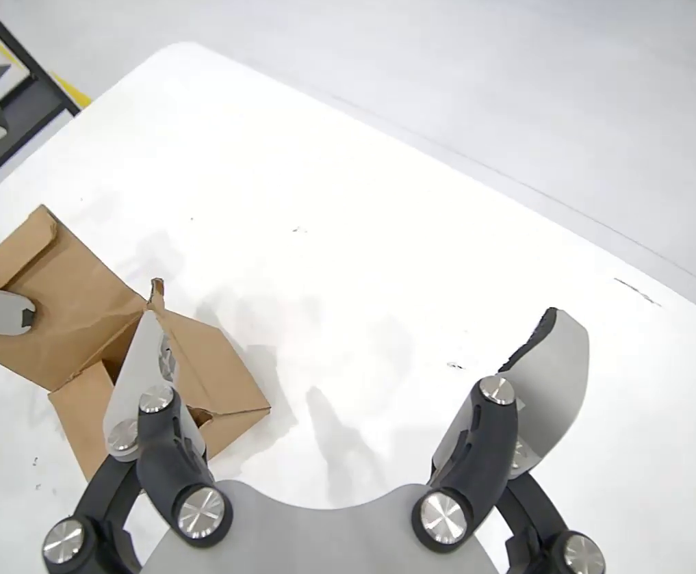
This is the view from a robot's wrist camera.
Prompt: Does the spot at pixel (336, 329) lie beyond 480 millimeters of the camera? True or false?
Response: false

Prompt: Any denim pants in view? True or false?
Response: false

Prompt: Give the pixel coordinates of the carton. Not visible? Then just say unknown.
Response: (87, 334)

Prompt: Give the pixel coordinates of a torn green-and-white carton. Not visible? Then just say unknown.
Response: unknown

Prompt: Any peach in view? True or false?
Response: false

